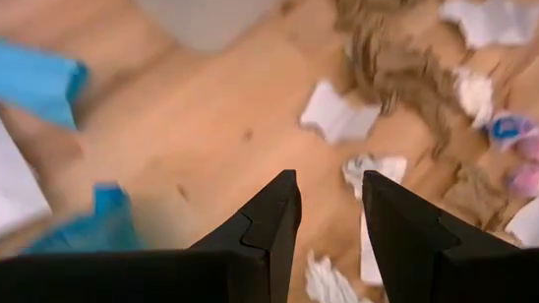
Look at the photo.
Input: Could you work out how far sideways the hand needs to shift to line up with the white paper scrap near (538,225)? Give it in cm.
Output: Right by 28.6 centimeters.
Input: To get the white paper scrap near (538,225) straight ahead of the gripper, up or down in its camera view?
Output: Down.
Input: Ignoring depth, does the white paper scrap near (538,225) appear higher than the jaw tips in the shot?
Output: No.
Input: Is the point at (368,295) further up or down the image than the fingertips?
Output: Down.
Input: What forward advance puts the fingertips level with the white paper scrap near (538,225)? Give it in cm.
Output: 23.8 centimeters.
